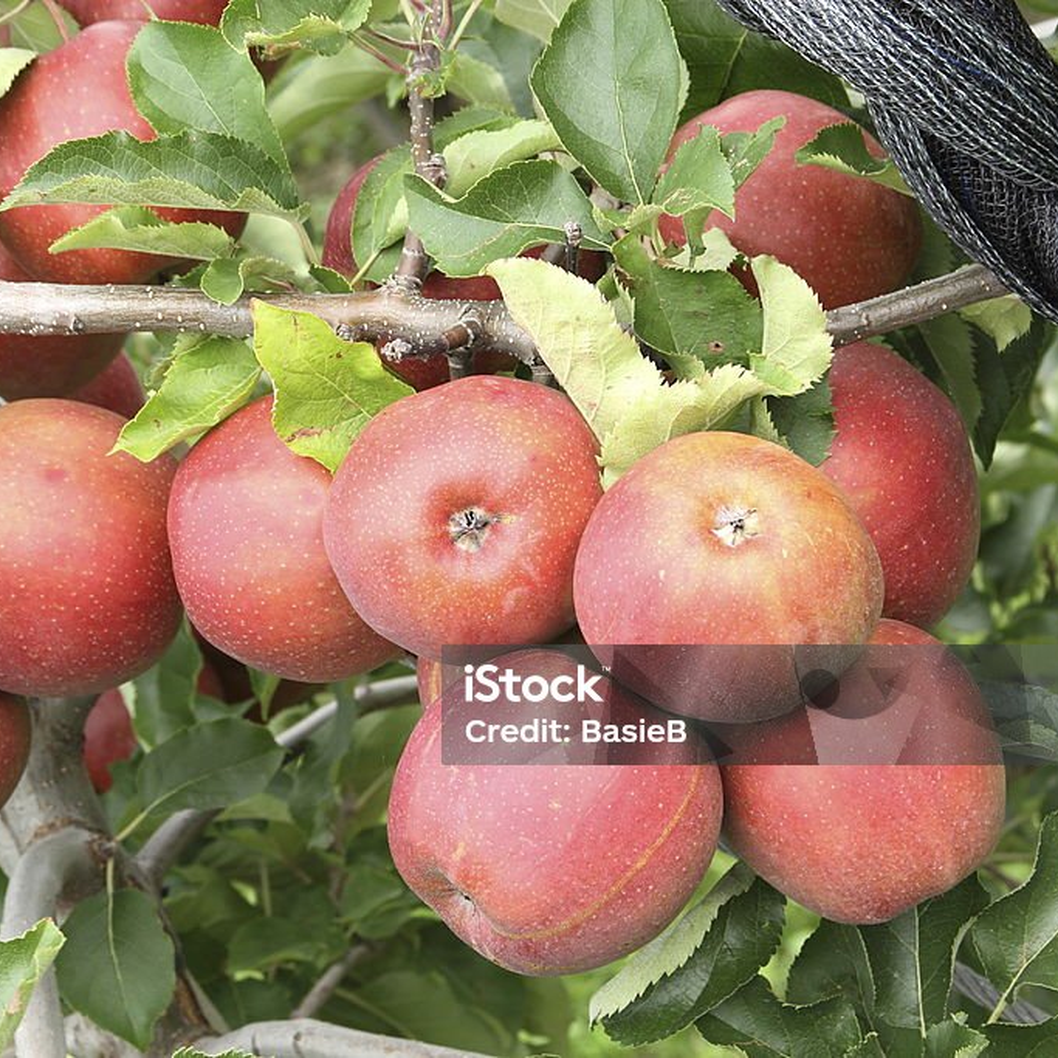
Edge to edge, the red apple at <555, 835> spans 76 millimeters.
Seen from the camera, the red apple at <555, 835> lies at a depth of 570 millimeters.
